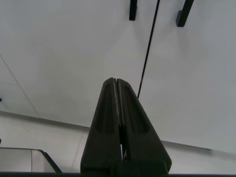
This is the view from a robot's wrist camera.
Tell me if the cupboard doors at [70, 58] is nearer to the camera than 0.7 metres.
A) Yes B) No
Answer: A)
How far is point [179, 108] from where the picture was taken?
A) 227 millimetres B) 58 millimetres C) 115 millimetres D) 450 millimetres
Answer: D)
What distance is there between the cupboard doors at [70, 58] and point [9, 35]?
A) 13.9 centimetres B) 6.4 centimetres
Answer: A)
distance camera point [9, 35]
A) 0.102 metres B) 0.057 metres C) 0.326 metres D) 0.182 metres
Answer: C)
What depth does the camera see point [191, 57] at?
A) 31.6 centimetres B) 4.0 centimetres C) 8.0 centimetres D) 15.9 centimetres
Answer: A)
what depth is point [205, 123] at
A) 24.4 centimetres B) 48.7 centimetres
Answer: B)
